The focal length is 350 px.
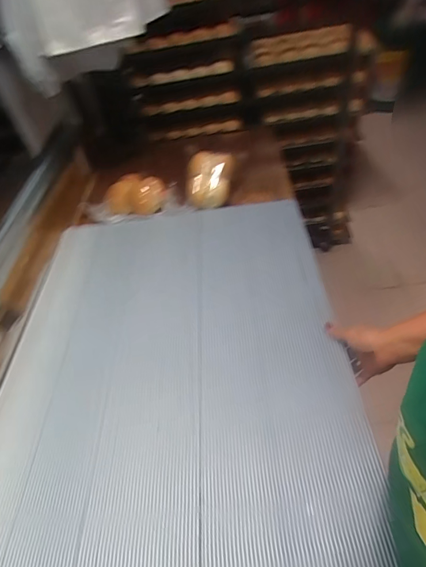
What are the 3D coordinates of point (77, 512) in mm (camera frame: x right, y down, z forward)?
(-184, 310, 481)

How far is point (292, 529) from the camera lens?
0.44m

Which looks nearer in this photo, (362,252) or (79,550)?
(79,550)

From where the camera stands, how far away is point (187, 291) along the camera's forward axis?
0.94 meters

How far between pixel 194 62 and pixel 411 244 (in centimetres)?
151.2

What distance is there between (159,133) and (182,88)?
17.4 centimetres

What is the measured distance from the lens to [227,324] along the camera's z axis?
938 mm

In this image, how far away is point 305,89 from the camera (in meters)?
1.33

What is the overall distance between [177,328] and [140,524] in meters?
0.50

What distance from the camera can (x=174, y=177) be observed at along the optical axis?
59.71 inches

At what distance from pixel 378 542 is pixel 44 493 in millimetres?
442

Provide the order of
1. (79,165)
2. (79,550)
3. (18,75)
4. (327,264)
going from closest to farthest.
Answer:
(79,550) < (18,75) < (79,165) < (327,264)

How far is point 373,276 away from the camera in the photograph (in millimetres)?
1998

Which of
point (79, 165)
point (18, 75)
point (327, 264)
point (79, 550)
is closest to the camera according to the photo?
point (79, 550)

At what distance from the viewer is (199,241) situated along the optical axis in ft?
3.01

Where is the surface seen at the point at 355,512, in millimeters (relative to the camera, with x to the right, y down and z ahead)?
(180, 290, 448)

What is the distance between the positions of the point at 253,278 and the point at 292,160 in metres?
0.70

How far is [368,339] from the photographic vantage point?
531 millimetres

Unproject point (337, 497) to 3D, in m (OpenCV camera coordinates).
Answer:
(0.162, 0.280, 0.464)

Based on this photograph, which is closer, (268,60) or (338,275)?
(268,60)

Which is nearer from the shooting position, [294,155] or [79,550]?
[79,550]

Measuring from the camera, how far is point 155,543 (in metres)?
0.44

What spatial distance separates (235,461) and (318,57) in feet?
4.62
